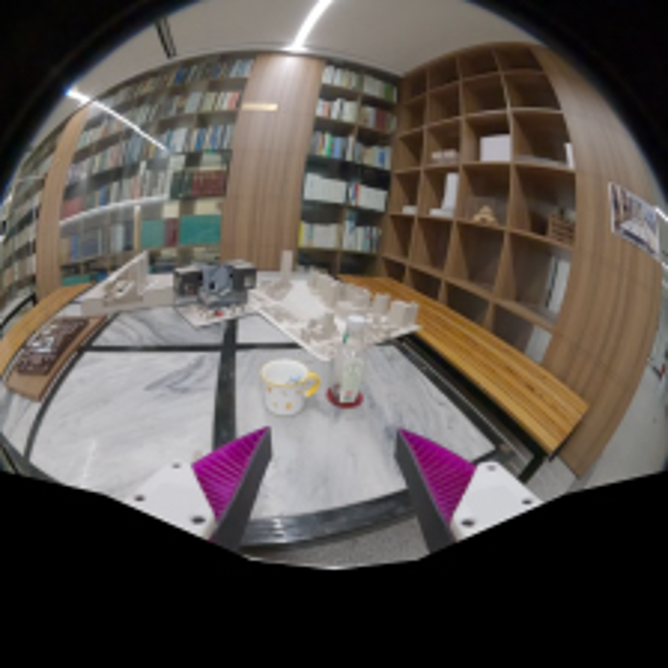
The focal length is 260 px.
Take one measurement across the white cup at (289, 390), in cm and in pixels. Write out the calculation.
True span ≈ 12.5 cm
Edges: (289, 359), (289, 416)
Span in pixels = 416 - 359 = 57 px
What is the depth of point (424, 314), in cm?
160.6
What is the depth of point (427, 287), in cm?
258.6
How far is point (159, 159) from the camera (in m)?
1.624
